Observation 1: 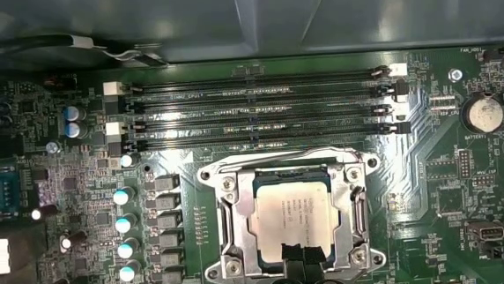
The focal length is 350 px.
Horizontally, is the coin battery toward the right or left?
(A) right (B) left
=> A
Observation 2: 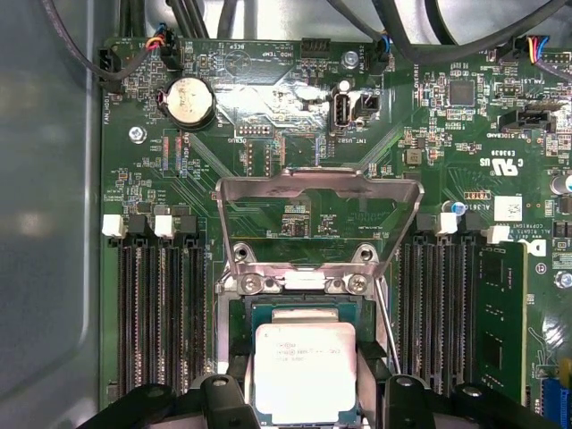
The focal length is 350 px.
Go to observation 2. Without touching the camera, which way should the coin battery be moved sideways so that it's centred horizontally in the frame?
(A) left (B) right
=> B
